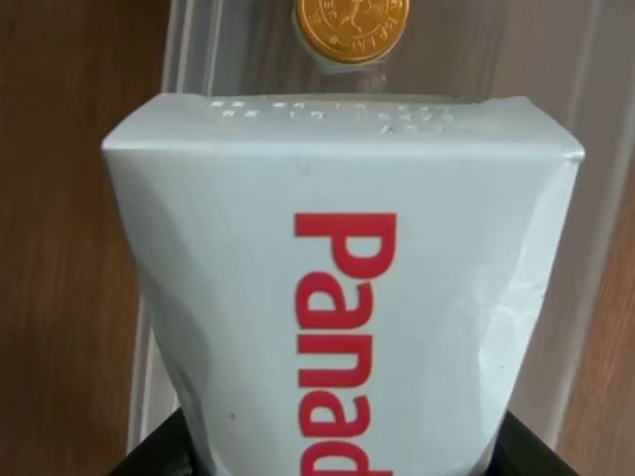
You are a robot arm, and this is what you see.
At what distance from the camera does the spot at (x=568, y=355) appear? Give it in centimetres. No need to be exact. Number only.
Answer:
27
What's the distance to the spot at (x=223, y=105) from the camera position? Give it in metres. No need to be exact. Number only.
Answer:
0.07
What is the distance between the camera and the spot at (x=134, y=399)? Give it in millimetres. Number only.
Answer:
277
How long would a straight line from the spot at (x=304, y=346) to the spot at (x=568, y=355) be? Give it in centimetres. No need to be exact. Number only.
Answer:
25
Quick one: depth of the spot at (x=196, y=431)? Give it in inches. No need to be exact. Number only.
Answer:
3
